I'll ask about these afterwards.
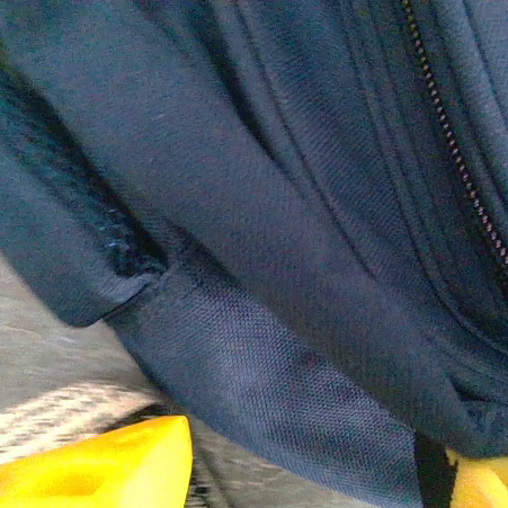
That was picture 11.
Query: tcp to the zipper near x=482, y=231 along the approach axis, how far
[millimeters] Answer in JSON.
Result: {"value_mm": 12}
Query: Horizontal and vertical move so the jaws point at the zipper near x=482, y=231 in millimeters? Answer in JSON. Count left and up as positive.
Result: {"left_mm": -35, "up_mm": 42}
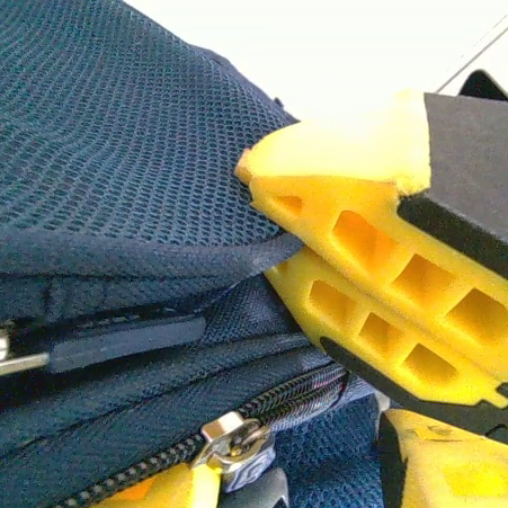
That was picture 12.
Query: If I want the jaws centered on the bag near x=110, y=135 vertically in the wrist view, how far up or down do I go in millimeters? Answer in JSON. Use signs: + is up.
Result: {"up_mm": 60}
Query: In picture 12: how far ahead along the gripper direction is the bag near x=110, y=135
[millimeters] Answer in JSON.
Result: {"value_mm": 11}
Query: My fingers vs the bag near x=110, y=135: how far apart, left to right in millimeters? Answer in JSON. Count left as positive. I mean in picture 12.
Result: {"left_mm": 34}
